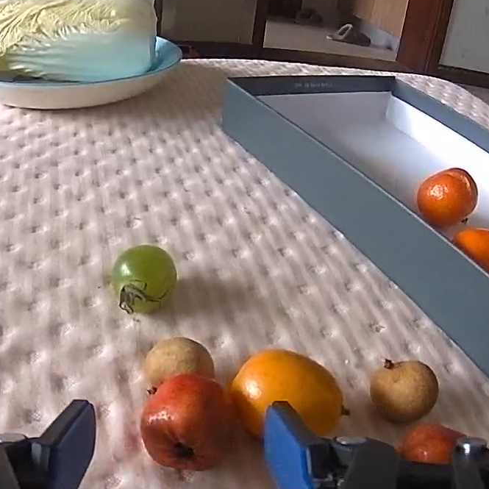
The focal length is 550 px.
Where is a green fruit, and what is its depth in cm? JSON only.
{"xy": [143, 277], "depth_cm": 22.7}
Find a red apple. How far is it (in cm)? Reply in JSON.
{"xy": [188, 420], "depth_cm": 16.4}
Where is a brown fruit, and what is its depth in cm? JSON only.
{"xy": [404, 390], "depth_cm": 18.7}
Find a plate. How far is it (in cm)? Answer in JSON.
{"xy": [29, 94], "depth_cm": 38.2}
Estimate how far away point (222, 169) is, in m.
0.352
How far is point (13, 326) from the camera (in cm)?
22.5
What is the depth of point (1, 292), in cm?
24.1
